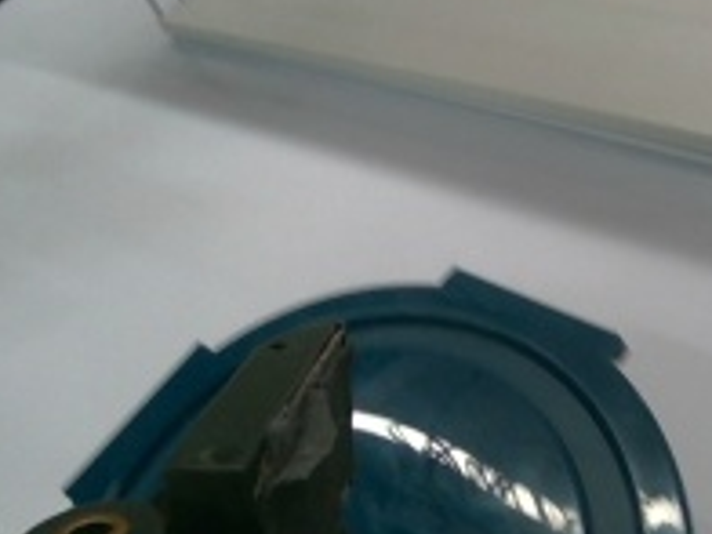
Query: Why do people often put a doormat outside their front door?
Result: So that people can wipe dirt and water off their shoes before coming inside.
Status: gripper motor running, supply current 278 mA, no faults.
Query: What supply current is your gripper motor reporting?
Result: 278 mA
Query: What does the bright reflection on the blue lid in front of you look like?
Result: A curved white streak with dark crisscross lines
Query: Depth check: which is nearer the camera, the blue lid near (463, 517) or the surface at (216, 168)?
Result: The blue lid near (463, 517)
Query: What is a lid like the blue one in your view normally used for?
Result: Covering a container
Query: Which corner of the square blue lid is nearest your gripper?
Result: The blue lid isn't square; it's round, with tabs sticking out from its rim.
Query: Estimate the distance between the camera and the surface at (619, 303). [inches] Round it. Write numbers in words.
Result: Ten inches
